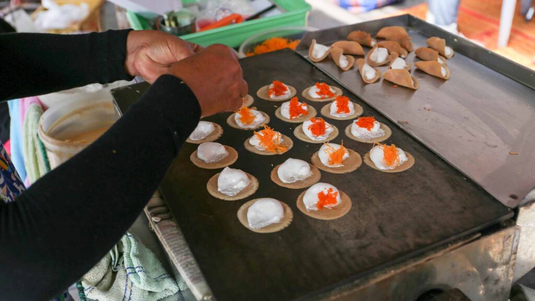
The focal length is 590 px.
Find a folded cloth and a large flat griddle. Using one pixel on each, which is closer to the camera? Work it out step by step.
Folded cloth: pixel (34, 145), depth ≈ 111.1 cm
Large flat griddle: pixel (312, 240), depth ≈ 71.8 cm
Compare the depths: 71.8 < 111.1
Closer to the camera: large flat griddle
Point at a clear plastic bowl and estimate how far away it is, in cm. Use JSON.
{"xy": [272, 34], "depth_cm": 120.8}
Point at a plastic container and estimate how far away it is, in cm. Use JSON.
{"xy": [74, 128], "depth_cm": 113.2}
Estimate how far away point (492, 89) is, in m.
0.955
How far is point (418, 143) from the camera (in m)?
0.841
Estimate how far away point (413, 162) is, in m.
0.807
